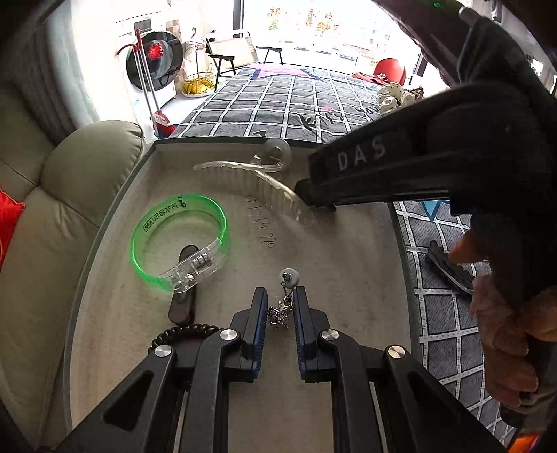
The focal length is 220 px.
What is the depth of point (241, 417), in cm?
9.2
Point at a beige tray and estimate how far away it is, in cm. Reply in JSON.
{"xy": [347, 261], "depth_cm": 15.0}
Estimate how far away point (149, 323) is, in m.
0.115
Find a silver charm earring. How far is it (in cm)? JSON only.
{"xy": [289, 277], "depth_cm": 12.8}
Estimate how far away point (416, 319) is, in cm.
10.0
